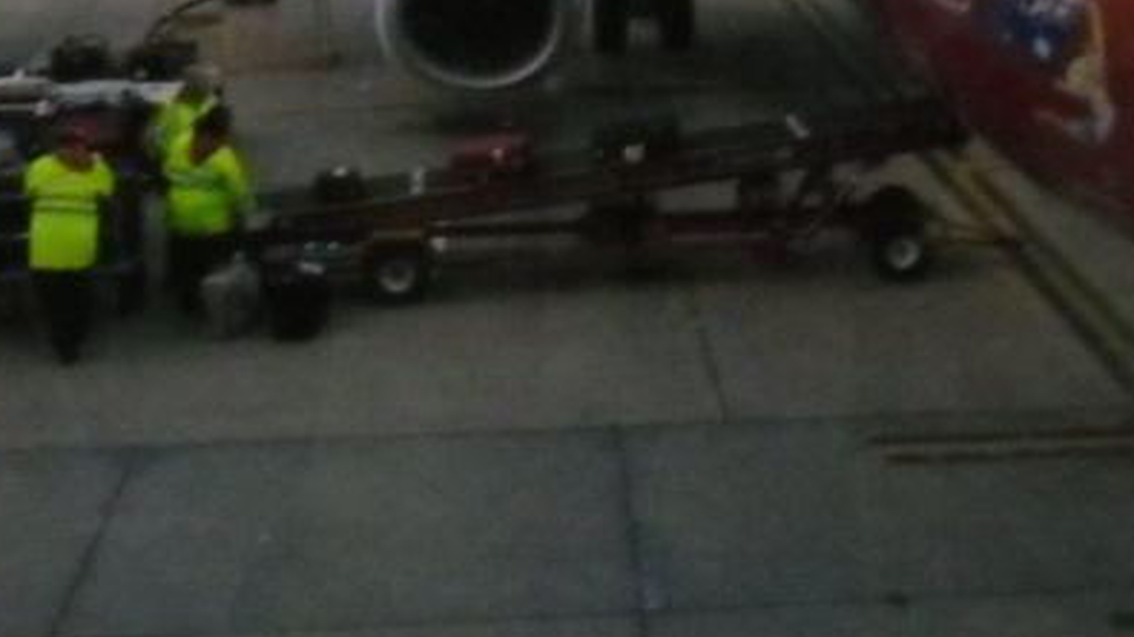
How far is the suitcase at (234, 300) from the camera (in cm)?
1193.0
